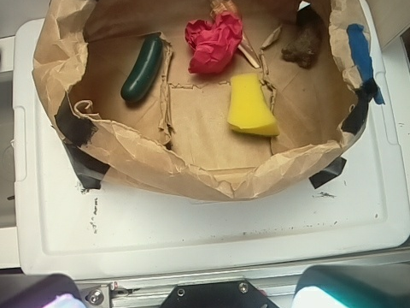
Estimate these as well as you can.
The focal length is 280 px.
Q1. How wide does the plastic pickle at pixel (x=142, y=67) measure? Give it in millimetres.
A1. To grasp the plastic pickle at pixel (x=142, y=67), the gripper must open about 24 mm.

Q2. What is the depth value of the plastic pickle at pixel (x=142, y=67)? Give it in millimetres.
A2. The plastic pickle at pixel (x=142, y=67) is at a depth of 278 mm.

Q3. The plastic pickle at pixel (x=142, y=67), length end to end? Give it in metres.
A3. Measured end to end, the plastic pickle at pixel (x=142, y=67) is approximately 0.074 m.

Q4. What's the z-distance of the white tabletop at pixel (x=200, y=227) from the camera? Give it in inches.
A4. In camera coordinates, the white tabletop at pixel (x=200, y=227) has a depth of 11.3 in.

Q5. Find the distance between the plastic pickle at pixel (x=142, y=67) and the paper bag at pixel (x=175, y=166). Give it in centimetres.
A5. distance from the plastic pickle at pixel (x=142, y=67) to the paper bag at pixel (x=175, y=166) is roughly 16.1 cm

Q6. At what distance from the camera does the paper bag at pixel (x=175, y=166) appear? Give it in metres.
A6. Along the camera's viewing axis, the paper bag at pixel (x=175, y=166) is 0.165 m out.

